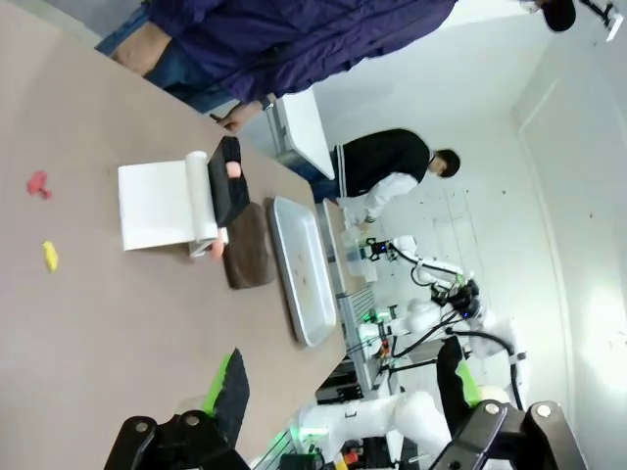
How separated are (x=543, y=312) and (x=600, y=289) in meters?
0.94

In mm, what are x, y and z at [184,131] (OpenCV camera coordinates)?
(-211, -178, 540)

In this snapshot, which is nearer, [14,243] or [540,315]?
[14,243]

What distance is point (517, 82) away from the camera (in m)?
2.69

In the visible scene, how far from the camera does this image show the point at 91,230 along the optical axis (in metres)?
0.32

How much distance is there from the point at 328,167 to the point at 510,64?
209.1cm

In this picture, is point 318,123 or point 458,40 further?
point 458,40

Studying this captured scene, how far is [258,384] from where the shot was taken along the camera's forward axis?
0.57 metres

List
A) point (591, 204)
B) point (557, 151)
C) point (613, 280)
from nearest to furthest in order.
point (613, 280) → point (591, 204) → point (557, 151)

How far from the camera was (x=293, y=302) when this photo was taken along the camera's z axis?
2.458 feet

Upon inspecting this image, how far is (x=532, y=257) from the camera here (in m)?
3.23

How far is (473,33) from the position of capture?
2065 mm

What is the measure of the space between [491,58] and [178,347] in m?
2.98

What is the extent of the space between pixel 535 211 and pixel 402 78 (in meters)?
1.99

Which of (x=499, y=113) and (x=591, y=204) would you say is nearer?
(x=591, y=204)

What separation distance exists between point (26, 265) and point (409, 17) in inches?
29.60

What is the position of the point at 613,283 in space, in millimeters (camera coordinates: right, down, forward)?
(2340, 335, 2048)

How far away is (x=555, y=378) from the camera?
3050mm

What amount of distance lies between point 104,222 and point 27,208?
10.0cm

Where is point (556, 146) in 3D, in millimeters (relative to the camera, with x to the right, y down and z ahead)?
(2158, -833, 2560)

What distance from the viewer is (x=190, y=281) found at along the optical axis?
0.47 meters

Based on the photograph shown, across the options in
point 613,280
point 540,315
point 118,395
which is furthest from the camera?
point 540,315

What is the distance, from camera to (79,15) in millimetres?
1289
